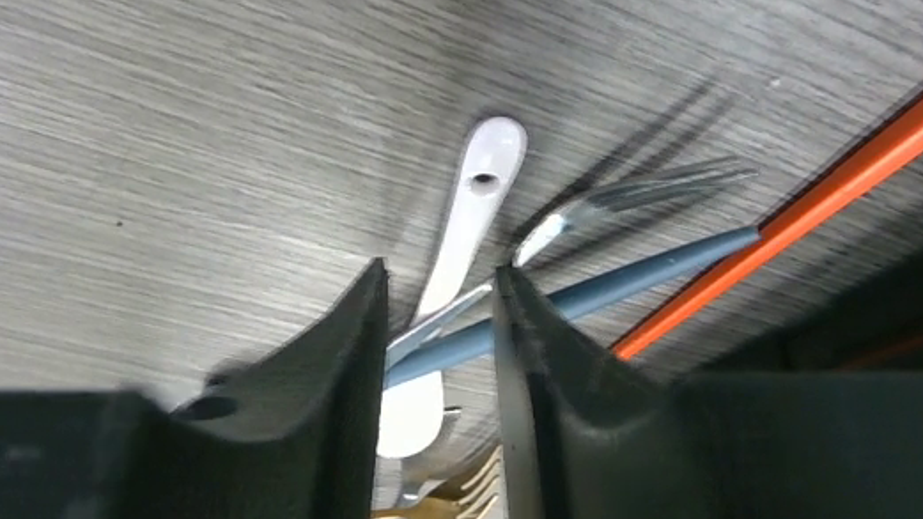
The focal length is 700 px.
To grasp the steel fork at pixel [638, 192], the jaws have to slide right.
The distance from the fingertips to the white spoon at pixel [479, 202] is 0.022 m.
Measured left/right from the fingertips, the blue handle at pixel [649, 273] sits 0.043 m right.
The orange chopstick at pixel [886, 151] is positioned to the gripper's right.
Taken left-right from the claw, the gold fork at pixel [443, 514] is located 0.004 m left.
